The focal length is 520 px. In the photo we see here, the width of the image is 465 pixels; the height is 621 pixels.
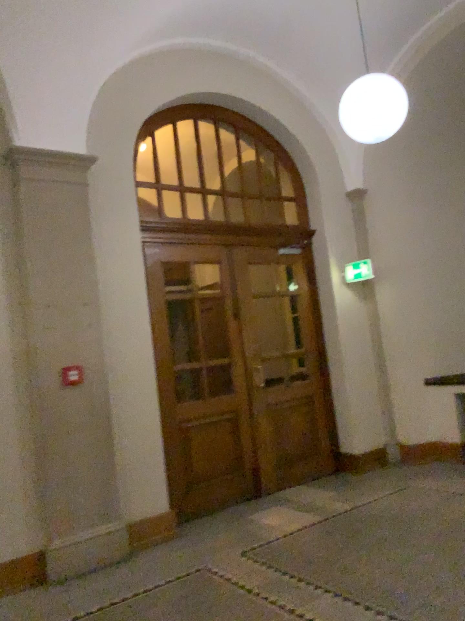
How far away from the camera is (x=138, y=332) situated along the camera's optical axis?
4566 mm

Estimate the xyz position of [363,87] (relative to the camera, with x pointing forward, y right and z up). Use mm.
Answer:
(3762, 955, 1565)

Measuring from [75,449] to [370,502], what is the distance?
2.68 meters

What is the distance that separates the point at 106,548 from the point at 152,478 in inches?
26.6

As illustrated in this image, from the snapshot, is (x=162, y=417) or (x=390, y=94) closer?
(x=390, y=94)

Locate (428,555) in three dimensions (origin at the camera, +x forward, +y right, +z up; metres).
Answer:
(3.52, 1.34, -1.70)

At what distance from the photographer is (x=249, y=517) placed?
472cm

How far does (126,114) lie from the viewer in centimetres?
478

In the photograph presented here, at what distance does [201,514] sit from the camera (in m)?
4.95

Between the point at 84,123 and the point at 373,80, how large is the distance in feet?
7.76

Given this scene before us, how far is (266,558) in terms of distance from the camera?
148 inches

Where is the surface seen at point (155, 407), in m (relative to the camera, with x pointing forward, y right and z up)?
(4.61, -0.68, -0.92)

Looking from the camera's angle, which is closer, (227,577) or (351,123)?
(227,577)

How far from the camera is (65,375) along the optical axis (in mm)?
4047

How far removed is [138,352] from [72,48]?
254 cm

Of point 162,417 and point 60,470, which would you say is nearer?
point 60,470

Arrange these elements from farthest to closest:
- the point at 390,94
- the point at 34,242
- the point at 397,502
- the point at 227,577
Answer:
1. the point at 397,502
2. the point at 34,242
3. the point at 390,94
4. the point at 227,577

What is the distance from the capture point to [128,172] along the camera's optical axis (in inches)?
188

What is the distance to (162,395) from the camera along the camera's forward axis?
492cm

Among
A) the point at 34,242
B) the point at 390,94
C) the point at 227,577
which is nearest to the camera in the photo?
the point at 227,577

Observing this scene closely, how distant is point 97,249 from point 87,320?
2.15 feet

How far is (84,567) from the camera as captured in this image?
153 inches

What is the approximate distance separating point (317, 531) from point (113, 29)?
4.42m
